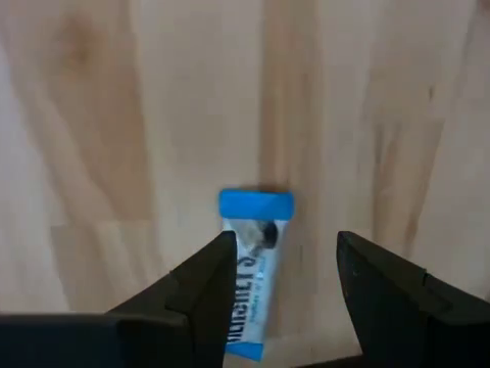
Expressed in the hand's own frame, the displacement to the blue-wrapped candy @ (250, 276) is 1 centimetre to the left, 4 centimetres down and 4 centimetres forward.
